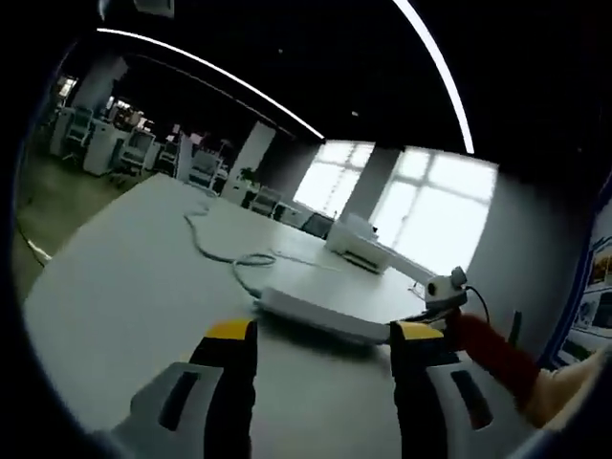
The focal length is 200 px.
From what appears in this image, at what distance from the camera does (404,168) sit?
301.1 centimetres

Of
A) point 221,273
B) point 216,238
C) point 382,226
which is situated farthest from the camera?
point 382,226

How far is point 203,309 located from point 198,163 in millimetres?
2934

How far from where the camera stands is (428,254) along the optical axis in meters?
2.39

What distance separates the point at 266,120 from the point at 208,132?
177.6 centimetres

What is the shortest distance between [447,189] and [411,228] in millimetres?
784

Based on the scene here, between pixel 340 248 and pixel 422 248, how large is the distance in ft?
5.95

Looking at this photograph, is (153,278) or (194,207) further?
(194,207)

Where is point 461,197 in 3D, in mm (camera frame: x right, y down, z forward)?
(1943, -443, 2252)

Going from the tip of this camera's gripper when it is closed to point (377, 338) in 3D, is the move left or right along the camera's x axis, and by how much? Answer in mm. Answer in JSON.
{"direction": "right", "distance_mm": 82}

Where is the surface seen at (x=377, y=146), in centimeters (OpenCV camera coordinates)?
(109.4, -159.5, 353.5)

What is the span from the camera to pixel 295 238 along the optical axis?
98.6cm

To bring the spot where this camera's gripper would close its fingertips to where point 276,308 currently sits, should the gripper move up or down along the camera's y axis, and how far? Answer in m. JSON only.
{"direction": "down", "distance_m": 0.048}

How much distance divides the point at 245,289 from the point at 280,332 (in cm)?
9.4

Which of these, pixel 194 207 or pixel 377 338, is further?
pixel 194 207

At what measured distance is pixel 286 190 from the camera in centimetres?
526.9

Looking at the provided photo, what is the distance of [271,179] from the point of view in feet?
19.54

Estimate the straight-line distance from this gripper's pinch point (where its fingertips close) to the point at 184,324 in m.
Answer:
0.14

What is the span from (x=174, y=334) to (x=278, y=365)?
11.0 centimetres

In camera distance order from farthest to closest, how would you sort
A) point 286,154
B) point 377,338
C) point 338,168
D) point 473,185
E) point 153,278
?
point 286,154 → point 338,168 → point 473,185 → point 377,338 → point 153,278

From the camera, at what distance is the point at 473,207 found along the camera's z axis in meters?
2.09

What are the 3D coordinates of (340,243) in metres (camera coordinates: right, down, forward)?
(0.123, 0.082, 1.199)

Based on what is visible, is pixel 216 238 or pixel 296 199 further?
pixel 296 199

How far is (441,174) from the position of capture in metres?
2.53

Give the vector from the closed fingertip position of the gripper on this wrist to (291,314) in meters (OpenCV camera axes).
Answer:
(-0.034, 0.055, 0.110)

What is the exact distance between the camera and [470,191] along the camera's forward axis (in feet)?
7.08

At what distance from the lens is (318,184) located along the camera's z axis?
4437mm
